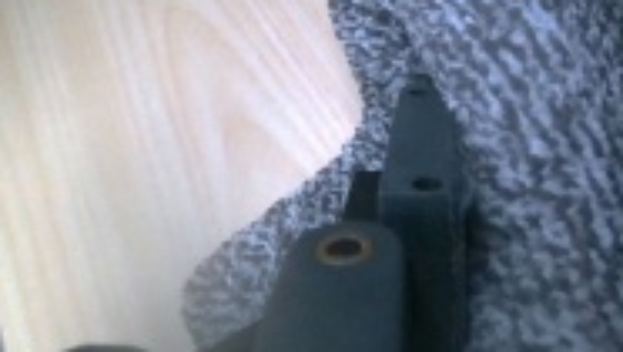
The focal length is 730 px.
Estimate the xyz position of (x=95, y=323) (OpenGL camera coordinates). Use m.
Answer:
(-0.046, -0.032, -0.180)

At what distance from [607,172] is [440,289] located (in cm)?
2.3

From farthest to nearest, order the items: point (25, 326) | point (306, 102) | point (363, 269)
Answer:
1. point (25, 326)
2. point (306, 102)
3. point (363, 269)

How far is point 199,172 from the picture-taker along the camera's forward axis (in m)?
0.179

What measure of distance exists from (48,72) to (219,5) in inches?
2.20

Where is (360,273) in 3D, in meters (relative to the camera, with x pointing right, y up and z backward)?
(0.005, -0.009, -0.068)

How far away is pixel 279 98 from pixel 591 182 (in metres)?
0.105

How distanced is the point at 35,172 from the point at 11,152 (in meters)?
0.013

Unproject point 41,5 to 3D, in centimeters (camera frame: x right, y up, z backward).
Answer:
(-7.8, 5.1, -23.2)

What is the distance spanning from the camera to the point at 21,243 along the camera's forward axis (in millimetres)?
201

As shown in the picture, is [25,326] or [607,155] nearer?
[607,155]

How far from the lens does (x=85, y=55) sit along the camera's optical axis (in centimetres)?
21.3

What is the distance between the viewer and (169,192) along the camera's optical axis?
0.182 meters

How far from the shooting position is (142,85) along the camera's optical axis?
198 mm

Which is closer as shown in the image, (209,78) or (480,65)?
(480,65)

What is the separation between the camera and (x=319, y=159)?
16.2cm

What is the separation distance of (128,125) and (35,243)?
3.6cm

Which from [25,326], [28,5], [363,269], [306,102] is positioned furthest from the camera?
[28,5]

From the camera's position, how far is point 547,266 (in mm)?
77

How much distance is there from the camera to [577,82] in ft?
0.269

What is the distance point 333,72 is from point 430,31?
0.260 ft

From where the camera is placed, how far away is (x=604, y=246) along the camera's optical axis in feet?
0.247

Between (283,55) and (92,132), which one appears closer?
(283,55)
